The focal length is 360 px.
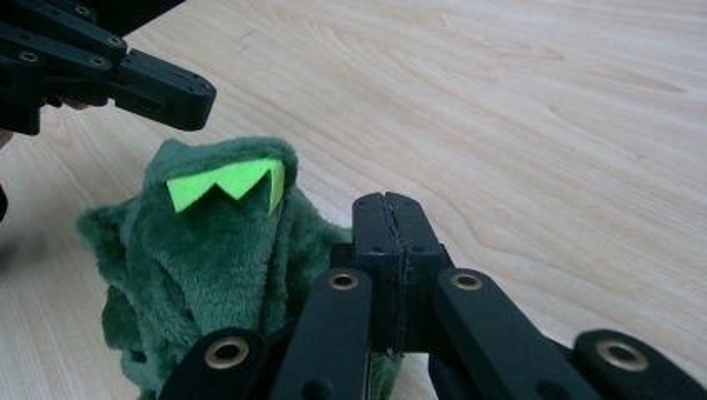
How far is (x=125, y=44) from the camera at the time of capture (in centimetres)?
16.9

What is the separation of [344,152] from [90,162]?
210mm

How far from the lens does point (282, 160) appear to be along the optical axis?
0.332 ft

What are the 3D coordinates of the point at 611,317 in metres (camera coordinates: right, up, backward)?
(0.110, -0.050, -0.153)

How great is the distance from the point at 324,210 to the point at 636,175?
17.0 centimetres

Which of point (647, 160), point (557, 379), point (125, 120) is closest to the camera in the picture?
point (557, 379)

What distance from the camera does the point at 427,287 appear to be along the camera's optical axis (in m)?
0.08

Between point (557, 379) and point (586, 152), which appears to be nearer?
point (557, 379)

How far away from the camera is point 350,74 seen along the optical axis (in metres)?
0.29

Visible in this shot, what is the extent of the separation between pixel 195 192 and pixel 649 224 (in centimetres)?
20.1

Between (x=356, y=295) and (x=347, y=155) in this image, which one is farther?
(x=347, y=155)

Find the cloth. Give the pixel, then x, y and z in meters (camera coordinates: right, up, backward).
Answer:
(212,275), at (-0.034, -0.019, -0.089)

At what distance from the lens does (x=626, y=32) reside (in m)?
0.26

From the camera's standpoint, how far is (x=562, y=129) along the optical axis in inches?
8.56

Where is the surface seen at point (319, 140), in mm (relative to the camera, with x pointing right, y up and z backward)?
(-23, 41, -252)

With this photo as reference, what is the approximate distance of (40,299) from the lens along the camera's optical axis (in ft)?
0.71

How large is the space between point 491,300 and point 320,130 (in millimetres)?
210

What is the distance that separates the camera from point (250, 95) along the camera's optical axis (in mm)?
298
